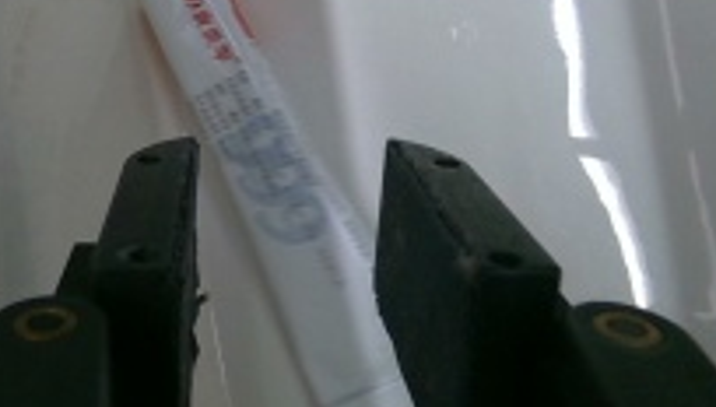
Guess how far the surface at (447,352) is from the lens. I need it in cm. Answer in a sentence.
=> The estimated depth of the surface at (447,352) from the camera is 8.2 cm.
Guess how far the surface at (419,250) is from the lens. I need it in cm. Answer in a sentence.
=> The estimated depth of the surface at (419,250) from the camera is 8.9 cm.
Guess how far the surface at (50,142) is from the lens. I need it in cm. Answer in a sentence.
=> The estimated depth of the surface at (50,142) from the camera is 19.8 cm.
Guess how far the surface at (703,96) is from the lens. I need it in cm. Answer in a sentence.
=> The estimated depth of the surface at (703,96) from the camera is 20.8 cm.
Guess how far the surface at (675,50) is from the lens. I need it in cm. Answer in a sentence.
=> The estimated depth of the surface at (675,50) from the camera is 20.7 cm.
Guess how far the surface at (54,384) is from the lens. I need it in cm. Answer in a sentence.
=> The estimated depth of the surface at (54,384) from the camera is 6.0 cm.
